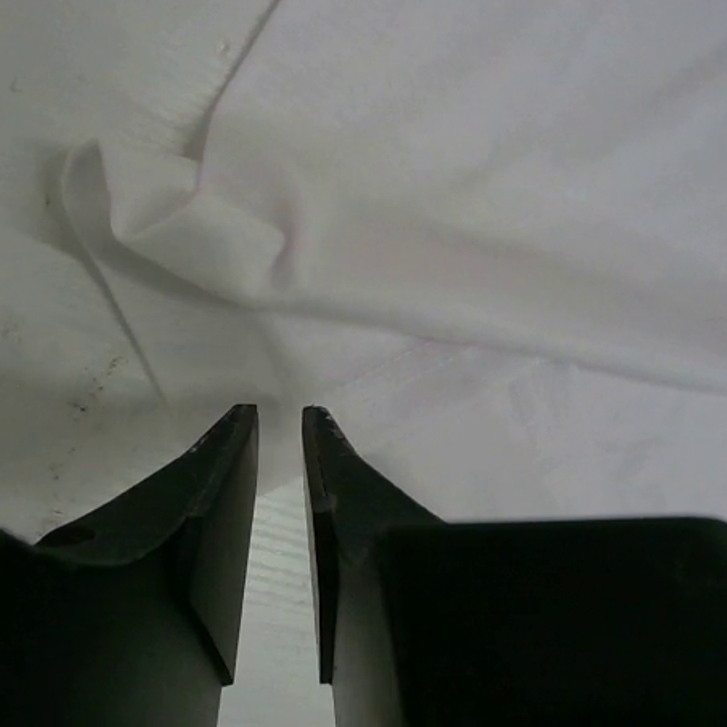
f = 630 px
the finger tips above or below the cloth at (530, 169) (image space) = below
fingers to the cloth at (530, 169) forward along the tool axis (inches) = 3.0
